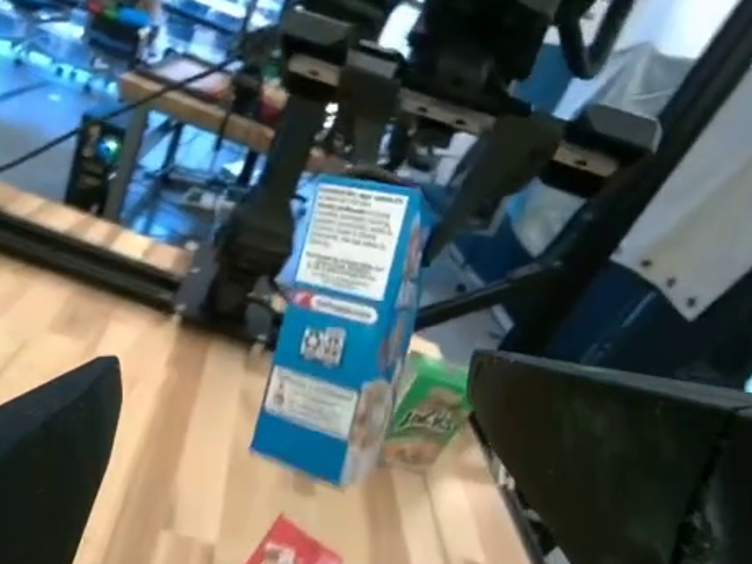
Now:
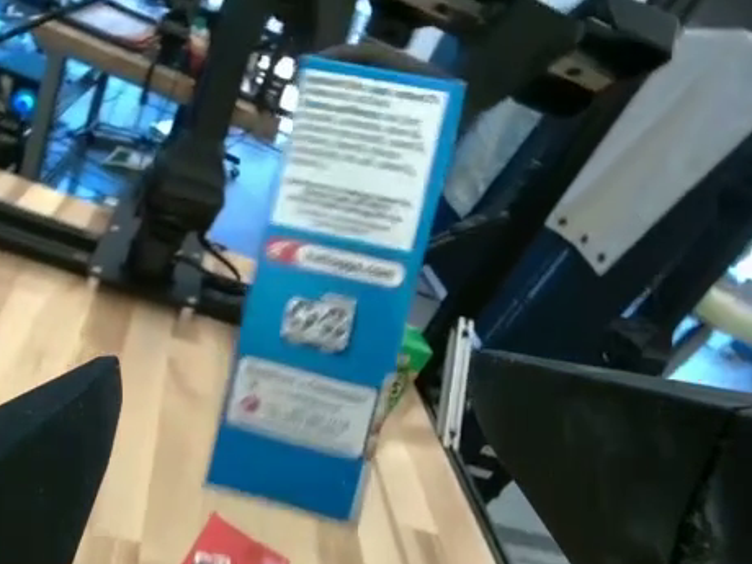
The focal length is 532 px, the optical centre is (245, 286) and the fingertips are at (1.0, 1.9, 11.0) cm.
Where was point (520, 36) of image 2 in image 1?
[512, 144]
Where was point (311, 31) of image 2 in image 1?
[351, 143]
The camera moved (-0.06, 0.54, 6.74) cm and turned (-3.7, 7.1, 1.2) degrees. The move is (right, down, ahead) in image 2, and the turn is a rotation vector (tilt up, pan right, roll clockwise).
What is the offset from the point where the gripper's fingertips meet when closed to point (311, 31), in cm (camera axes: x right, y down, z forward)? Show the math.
Match in image 1: (351, 143)
Lens distortion: small
Without the rotation = (351, 143) rotated by (3.7, -7.1, -1.2) degrees = (282, 107)
Disparity in y = 107 - 31 = 76 px
Pixels from centre = 107 - 286 = -179 px
Depth = (focal length * move down - pixels from centre * move ahead) / disparity = (532 * 0.54 - (-179) * 6.74) / 76 = (287.28 - (-1206.46)) / 76 = 1493.74 / 76 = 19.7 cm
Right of the camera = (x - centre x) * depth / focal length = (311 - 245) * 19.7 / 532 = 2.4 cm
Down from the camera = (y - centre y) * depth / focal length = (31 - 286) * 19.7 / 532 = -9.4 cm
From the fingertips = (right, down, depth) - fingertips = (2.4, -9.4, 19.7) - (1.0, 1.9, 11.0) = (1.4, -11.3, 8.7) cm
Would closing now pinch that exact spot? no
